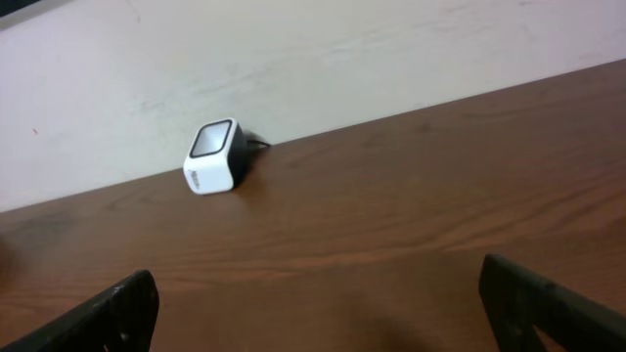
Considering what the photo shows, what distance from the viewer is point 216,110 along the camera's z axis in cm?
61.3

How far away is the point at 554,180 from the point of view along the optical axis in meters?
0.329

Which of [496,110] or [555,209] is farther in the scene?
[496,110]

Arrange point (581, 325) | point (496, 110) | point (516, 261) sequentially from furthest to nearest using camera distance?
point (496, 110) → point (516, 261) → point (581, 325)

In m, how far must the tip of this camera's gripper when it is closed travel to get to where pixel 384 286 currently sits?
0.215

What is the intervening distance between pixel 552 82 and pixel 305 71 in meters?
0.401

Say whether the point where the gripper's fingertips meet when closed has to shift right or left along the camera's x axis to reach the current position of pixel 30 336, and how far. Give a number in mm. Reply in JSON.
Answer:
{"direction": "left", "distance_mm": 54}

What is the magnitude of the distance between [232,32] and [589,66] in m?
0.586

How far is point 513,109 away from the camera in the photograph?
0.473m

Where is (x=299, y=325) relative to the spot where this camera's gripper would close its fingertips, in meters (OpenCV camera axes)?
(-0.009, 0.099, 0.187)

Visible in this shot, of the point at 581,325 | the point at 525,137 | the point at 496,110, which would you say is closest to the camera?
the point at 581,325

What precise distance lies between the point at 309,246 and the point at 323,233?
24mm

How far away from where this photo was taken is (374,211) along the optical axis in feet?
1.236

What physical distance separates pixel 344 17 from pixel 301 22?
0.070m

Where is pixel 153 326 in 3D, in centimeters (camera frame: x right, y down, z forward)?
(-4.7, 4.5, 9.4)

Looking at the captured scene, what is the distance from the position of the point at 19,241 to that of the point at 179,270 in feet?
1.557

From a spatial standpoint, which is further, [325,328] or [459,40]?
[459,40]

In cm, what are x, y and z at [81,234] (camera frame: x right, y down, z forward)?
(-41.2, 10.7, 56.6)

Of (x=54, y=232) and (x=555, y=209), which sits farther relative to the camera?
(x=54, y=232)

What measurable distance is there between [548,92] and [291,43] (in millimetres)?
411

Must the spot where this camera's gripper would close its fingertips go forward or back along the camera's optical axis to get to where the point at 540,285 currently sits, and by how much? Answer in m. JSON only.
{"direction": "back", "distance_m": 0.023}

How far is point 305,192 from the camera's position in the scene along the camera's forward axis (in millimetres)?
457

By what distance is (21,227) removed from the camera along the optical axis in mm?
685

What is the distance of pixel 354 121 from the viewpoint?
0.596 metres

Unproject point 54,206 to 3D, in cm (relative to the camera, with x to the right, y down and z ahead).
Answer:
(-59.3, 7.4, 72.8)

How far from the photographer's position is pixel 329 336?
26.3cm

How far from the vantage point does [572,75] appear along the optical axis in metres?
0.503
